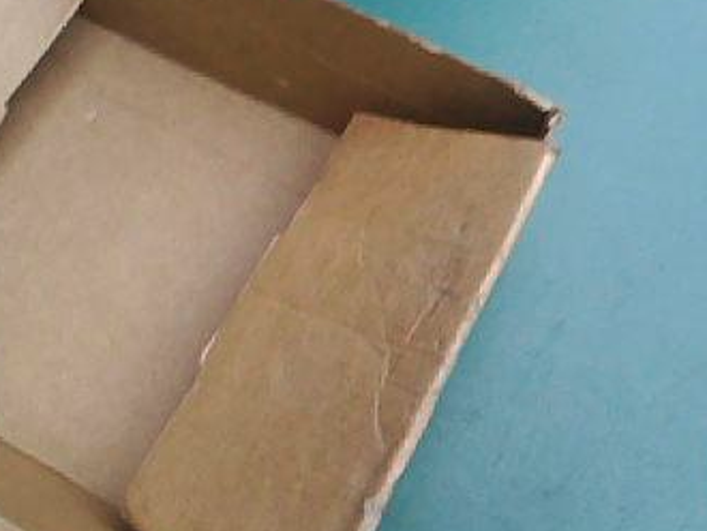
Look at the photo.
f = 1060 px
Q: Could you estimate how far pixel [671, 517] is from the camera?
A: approximately 42.9 cm
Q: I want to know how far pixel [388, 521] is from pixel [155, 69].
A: approximately 22.2 cm
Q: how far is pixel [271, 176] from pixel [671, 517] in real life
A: approximately 21.2 cm
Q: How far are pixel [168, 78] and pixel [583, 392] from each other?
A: approximately 22.8 cm
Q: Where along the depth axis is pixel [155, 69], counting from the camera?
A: approximately 48.1 cm
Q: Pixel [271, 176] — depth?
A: approximately 46.7 cm
